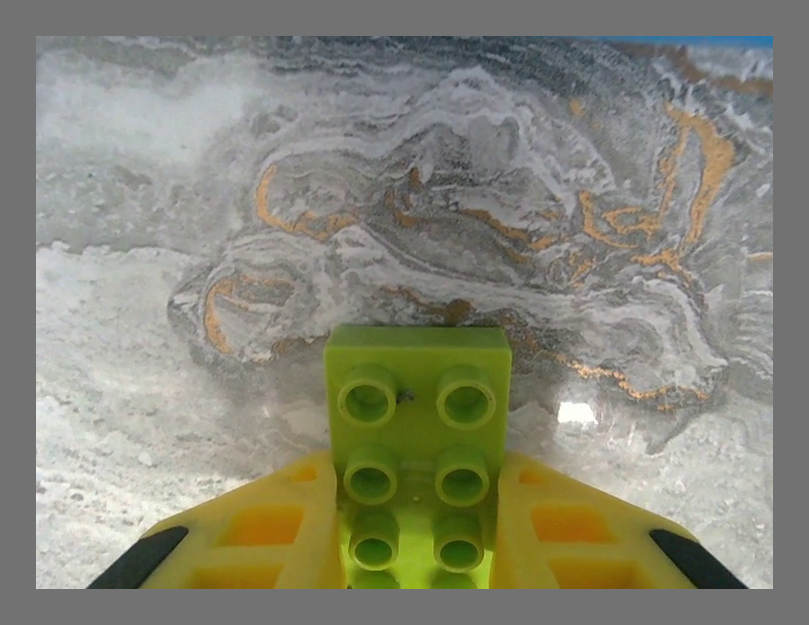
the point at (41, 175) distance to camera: 7.7 cm
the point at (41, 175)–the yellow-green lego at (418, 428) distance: 7.9 cm
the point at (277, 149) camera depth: 7.4 cm
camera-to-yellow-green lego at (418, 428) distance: 8.0 cm
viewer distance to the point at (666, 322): 8.3 cm
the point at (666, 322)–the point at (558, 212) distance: 3.0 cm
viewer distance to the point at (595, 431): 9.1 cm
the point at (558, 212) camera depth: 7.6 cm
